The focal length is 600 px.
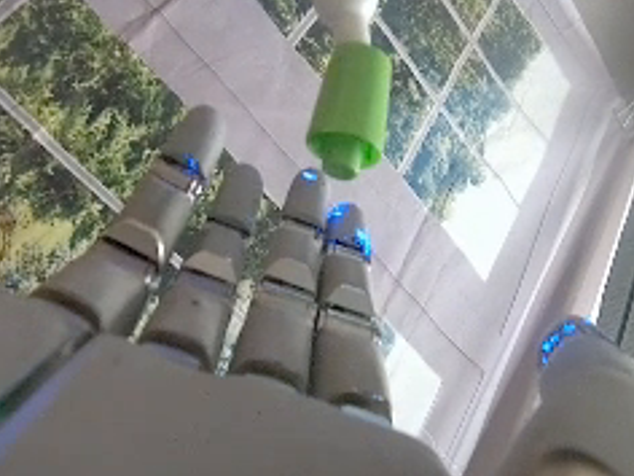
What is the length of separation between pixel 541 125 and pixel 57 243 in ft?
2.552

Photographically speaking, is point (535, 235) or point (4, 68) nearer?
point (4, 68)

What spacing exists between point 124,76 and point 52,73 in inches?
2.54

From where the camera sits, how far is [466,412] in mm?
785

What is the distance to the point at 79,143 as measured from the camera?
537 millimetres

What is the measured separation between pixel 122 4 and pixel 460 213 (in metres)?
0.493

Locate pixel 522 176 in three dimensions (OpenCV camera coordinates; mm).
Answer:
(321, -89, 929)

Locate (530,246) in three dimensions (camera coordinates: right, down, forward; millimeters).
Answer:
(331, 12, 921)

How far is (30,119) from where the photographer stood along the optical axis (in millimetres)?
515

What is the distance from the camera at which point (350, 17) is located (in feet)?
0.487

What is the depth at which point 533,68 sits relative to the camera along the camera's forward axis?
99.7 cm

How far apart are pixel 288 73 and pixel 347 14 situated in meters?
0.549

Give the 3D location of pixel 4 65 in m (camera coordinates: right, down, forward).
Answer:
(-0.261, -0.133, 0.508)

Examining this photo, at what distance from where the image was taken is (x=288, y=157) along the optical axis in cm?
66.8

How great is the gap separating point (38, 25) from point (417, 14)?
1.635 feet

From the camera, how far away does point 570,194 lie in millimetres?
1011

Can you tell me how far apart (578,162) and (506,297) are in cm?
33.0

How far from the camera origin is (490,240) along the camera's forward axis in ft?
2.829

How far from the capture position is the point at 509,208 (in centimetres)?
89.8
